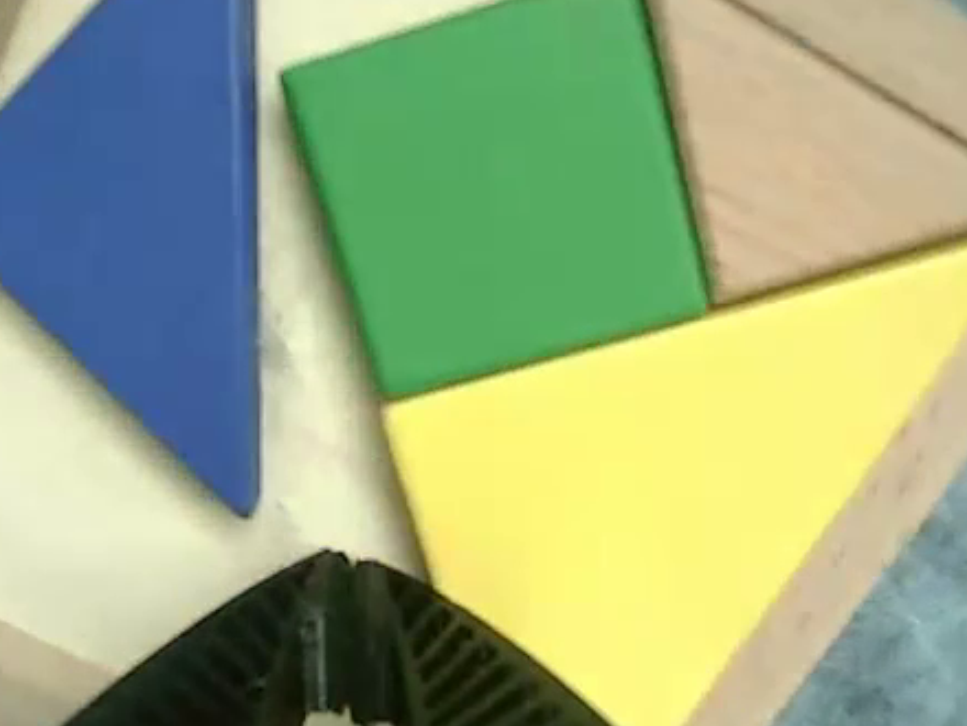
- Can you estimate how wide the green square at (499, 174) actually is? (Unit: metres)
- 0.036 m.
- I'm wondering how far the large yellow triangle at (653, 502) is from the large blue triangle at (124, 227). (Unit: metres)
- 0.063 m.
- What distance separates the large blue triangle at (124, 227) from the camera? (Unit: metres)
- 0.103 m.
